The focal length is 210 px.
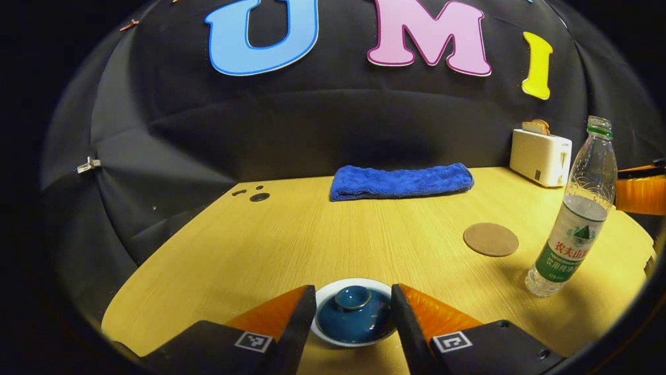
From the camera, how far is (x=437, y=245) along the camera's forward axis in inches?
10.38

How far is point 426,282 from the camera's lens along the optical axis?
7.96 inches

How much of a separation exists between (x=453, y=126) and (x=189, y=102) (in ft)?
2.409

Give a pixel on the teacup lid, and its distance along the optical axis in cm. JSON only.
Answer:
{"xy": [353, 315], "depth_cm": 11.9}

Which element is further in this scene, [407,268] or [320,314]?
[407,268]

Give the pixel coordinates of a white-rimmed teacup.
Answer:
(321, 337)

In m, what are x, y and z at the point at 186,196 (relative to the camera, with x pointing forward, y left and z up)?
(0.593, 0.500, -0.027)

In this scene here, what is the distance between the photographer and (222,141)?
53.6cm

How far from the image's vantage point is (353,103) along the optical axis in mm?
468

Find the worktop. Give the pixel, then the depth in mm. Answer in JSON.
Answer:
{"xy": [295, 241], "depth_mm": 326}

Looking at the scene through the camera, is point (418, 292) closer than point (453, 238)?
Yes

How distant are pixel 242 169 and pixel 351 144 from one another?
335 mm

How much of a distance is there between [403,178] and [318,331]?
1.476 ft

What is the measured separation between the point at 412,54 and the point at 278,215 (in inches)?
20.37

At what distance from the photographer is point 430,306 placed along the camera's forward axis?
0.312ft

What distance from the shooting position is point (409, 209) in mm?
385

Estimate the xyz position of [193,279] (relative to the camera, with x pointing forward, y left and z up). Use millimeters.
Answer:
(232, 208, -148)

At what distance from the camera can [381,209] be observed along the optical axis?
0.399 meters

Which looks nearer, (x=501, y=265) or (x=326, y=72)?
(x=501, y=265)

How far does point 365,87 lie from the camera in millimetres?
443
